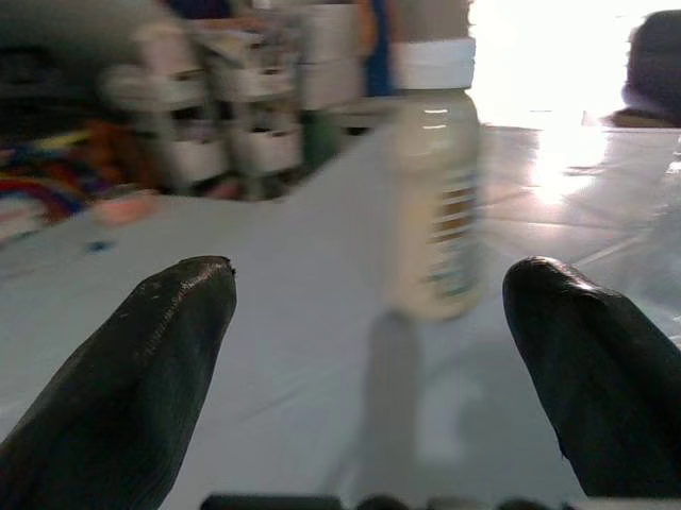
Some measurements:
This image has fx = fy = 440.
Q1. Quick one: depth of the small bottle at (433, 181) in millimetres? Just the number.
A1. 213

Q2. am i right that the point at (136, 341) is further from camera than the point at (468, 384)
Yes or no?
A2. no

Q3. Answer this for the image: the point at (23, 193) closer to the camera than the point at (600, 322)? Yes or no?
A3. no

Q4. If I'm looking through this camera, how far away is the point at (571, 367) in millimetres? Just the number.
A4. 76

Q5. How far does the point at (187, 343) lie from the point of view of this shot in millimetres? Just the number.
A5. 75

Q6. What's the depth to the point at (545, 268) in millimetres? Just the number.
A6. 90

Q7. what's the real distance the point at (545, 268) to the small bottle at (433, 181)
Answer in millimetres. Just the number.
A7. 128

